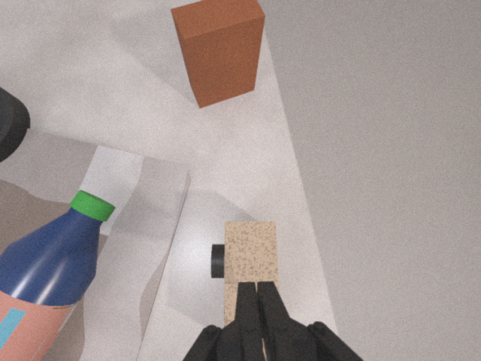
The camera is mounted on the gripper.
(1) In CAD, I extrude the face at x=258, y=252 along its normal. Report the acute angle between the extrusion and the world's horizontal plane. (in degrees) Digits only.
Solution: 90
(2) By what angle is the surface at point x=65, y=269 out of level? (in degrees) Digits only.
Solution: 53
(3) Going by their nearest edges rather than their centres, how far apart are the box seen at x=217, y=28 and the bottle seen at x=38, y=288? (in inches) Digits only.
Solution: 5.0
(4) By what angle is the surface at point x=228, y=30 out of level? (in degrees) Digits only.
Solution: 89
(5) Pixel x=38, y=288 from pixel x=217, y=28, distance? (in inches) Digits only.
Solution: 8.4
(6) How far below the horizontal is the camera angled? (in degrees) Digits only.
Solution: 75
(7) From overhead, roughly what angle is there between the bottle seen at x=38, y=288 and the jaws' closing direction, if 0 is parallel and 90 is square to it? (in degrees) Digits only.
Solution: 61
